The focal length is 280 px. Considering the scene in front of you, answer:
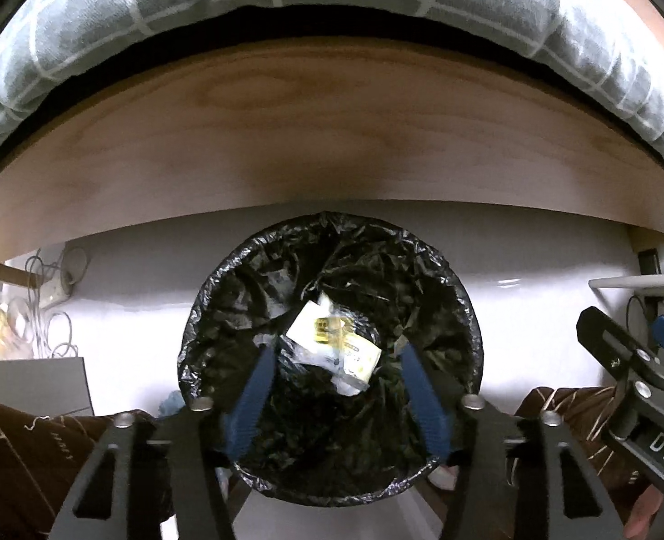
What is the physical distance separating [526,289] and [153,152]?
2.220 feet

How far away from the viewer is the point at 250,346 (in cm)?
32.6

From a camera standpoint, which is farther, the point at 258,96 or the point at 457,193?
the point at 457,193

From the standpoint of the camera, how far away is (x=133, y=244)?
19.49 inches

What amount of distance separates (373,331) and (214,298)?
0.266 metres

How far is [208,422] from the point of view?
0.066 metres

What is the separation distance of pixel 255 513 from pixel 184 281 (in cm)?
49.4

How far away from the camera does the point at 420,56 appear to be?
0.321 feet

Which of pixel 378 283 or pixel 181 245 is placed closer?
pixel 378 283

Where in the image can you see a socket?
[53, 294]

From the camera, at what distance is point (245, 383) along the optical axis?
0.085m

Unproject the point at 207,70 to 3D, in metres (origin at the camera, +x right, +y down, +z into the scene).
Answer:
(-0.058, -0.094, 0.096)

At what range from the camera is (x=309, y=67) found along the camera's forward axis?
10.6 centimetres

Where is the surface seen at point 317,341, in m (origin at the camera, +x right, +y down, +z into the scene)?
(-0.023, 0.113, 0.433)

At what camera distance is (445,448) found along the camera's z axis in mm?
62

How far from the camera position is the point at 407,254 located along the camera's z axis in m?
0.251

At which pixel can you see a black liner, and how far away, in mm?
(444, 276), 242 mm

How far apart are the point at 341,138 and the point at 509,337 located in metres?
0.546

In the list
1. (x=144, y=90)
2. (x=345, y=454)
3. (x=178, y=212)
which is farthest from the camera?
(x=345, y=454)
